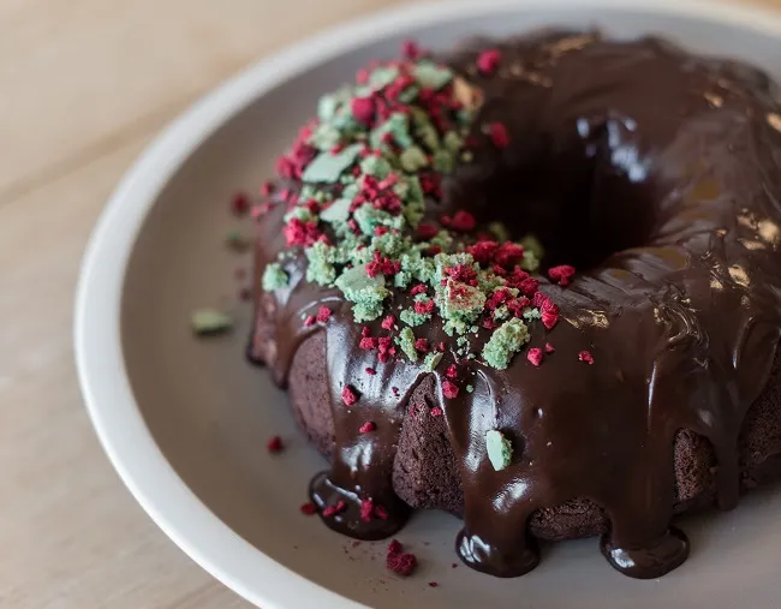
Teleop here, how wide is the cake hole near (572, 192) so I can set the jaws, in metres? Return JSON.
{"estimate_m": 0.072}
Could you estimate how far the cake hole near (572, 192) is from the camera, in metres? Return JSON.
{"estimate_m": 0.502}
